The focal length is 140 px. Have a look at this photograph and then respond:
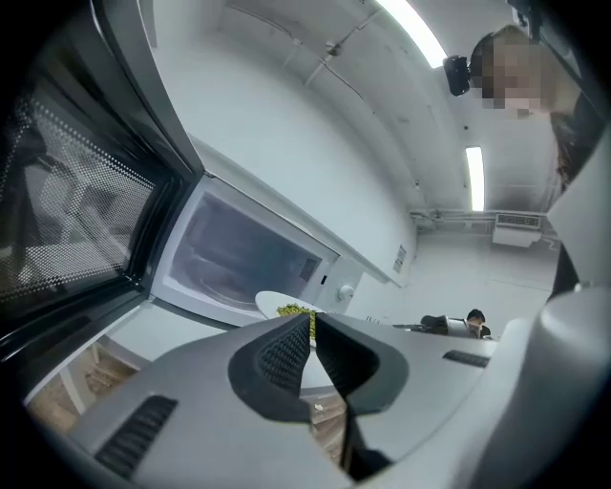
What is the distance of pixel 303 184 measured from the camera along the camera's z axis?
1.530 meters

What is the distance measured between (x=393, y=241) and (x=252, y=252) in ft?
9.176

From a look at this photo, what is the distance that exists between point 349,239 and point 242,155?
164.3 cm

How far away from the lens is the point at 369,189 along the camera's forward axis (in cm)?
207.8

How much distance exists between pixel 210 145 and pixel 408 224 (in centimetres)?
369.3

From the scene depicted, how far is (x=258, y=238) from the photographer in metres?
0.504

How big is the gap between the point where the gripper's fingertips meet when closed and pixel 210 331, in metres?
0.238

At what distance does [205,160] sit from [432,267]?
14.382 ft

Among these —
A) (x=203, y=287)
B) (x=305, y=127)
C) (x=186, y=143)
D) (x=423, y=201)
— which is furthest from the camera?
(x=423, y=201)

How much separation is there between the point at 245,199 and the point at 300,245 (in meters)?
0.143

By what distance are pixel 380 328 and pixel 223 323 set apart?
291 millimetres

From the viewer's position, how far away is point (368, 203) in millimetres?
2075

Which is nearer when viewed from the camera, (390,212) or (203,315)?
(203,315)

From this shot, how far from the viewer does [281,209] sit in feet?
5.087

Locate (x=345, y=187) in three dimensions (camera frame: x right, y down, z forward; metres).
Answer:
(0.508, -0.756, 1.823)

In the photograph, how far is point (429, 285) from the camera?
8.480 feet

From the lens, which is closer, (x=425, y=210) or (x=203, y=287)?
(x=203, y=287)

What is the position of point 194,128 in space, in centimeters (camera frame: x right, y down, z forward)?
(-105.0, -107.8, 91.6)

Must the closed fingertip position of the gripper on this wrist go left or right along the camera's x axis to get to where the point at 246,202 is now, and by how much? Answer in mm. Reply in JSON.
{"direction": "left", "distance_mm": 115}

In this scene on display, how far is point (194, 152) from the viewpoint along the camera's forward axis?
133 millimetres

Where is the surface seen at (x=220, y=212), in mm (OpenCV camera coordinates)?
(-289, -105, 431)

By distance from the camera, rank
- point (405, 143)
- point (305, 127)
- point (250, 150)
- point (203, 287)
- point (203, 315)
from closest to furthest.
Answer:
point (203, 315), point (203, 287), point (250, 150), point (305, 127), point (405, 143)

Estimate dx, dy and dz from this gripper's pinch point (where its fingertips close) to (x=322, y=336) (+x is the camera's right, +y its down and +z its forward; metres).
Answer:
(0.003, 0.014, -0.016)

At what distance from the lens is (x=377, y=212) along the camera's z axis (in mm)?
2217

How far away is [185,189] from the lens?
162mm

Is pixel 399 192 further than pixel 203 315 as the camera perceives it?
Yes

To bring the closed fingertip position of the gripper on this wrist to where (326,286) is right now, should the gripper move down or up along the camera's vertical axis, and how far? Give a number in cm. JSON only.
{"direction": "down", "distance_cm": 5.0}
